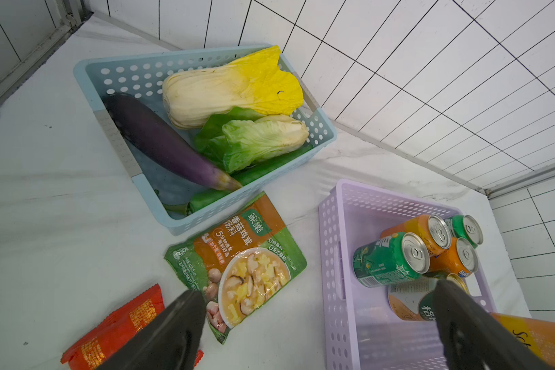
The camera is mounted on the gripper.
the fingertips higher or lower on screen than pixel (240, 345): Higher
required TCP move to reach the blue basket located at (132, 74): 225 mm to the left, 54 mm up and 252 mm forward
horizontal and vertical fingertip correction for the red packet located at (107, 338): 186 mm to the left and 142 mm down
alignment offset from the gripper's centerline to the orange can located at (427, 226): 199 mm to the right and 164 mm down
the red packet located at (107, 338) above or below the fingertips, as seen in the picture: Below
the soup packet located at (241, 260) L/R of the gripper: Left
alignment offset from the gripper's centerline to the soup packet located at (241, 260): 88 mm to the left and 160 mm down
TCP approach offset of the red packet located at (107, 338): 61 mm
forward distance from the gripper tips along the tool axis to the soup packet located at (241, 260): 163 mm
